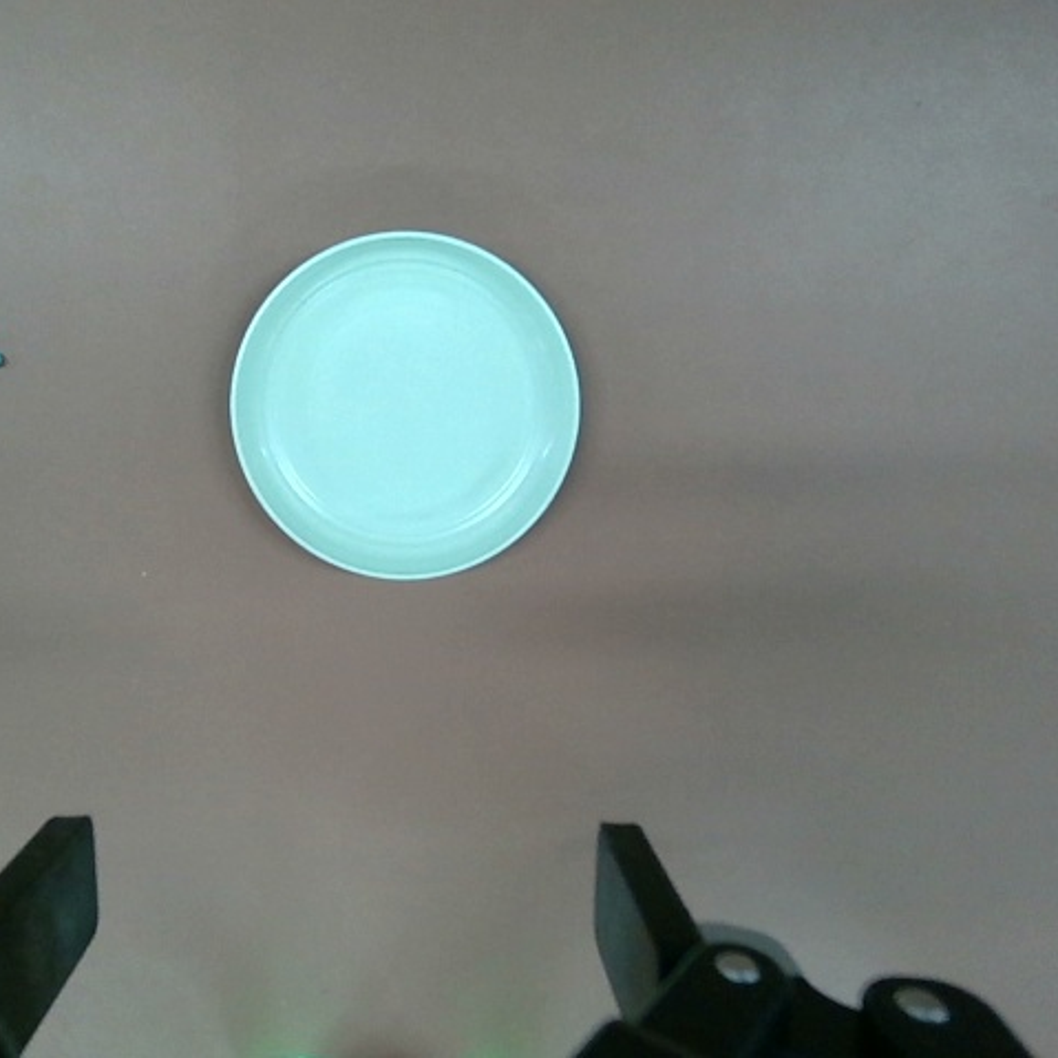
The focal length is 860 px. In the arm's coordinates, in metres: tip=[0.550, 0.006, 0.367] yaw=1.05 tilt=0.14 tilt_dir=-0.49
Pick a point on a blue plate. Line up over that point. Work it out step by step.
Blue plate: at (407, 394)
Where the gripper would land: (382, 477)
Offset right in the image: about 0.015 m
Offset up in the image: about 0.050 m
Image right, in the arm's axes = (cos(yaw), sin(yaw)) = (cos(1.05), sin(1.05)) = (0.498, 0.867)
Image up, in the arm's axes = (-sin(yaw), cos(yaw)) = (-0.867, 0.498)
Move = offset right * image right + offset up * image up = 0.015 * (0.498, 0.867) + 0.050 * (-0.867, 0.498) = (-0.036, 0.038) m
Target = tip + move = (0.550, 0.006) + (-0.036, 0.038) = (0.514, 0.044) m
Length of the move = sqrt((-0.036)^2 + 0.038^2) = 0.052 m
Lined up before the move (within 0.02 m)? 0.052 >= 0.02, so no
